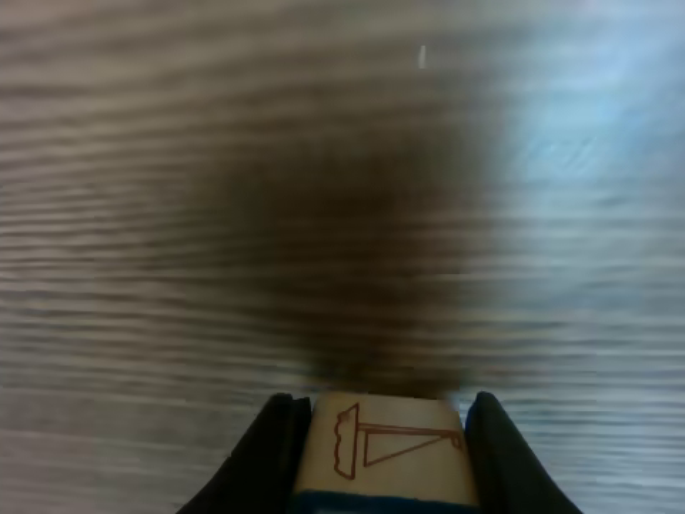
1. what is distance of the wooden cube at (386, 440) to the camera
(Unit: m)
0.079 m
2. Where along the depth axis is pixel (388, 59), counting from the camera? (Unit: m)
0.096 m
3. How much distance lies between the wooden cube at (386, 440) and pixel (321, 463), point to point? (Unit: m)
0.012 m
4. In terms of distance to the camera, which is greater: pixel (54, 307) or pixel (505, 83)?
Pixel (54, 307)
